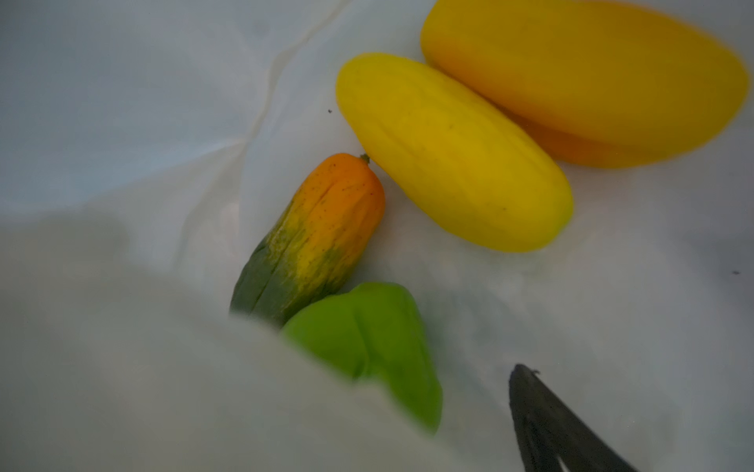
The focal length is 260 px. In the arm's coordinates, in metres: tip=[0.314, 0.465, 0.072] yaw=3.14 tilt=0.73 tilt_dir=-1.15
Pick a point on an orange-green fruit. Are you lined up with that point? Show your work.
Orange-green fruit: pixel (299, 266)
Where the gripper would land, going straight down: (430, 344)
Gap right in the picture ≈ -0.055 m
Gap up in the picture ≈ 0.040 m
Picture right, in the arm's axes = (cos(yaw), sin(yaw)) = (cos(3.14), sin(3.14)) = (-1.000, 0.002)
Picture up, in the arm's axes = (-sin(yaw), cos(yaw)) = (-0.002, -1.000)
Move = gap right × picture right + gap up × picture up = -0.055 × (-1.000, 0.002) + 0.040 × (-0.002, -1.000) = (0.055, -0.040) m
New position = tip + move = (0.314, 0.465) + (0.055, -0.040) = (0.369, 0.425) m
Distance to move = √(0.055² + (-0.040)²) = 0.068 m
Lined up (within 0.02 m)? 0.068 ≥ 0.02, so no
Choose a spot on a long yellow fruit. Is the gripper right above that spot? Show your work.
Long yellow fruit: pixel (606, 71)
Where the gripper would land, going straight down: (430, 344)
Gap right in the picture ≈ 0.079 m
Gap up in the picture ≈ 0.101 m
Picture right, in the arm's axes = (cos(yaw), sin(yaw)) = (cos(3.14), sin(3.14)) = (-1.000, 0.002)
Picture up, in the arm's axes = (-sin(yaw), cos(yaw)) = (-0.002, -1.000)
Move = gap right × picture right + gap up × picture up = 0.079 × (-1.000, 0.002) + 0.101 × (-0.002, -1.000) = (-0.079, -0.101) m
New position = tip + move = (0.314, 0.465) + (-0.079, -0.101) = (0.235, 0.364) m
Distance to move = √((-0.079)² + (-0.101)²) = 0.128 m
Lined up (within 0.02 m)? 0.128 ≥ 0.02, so no
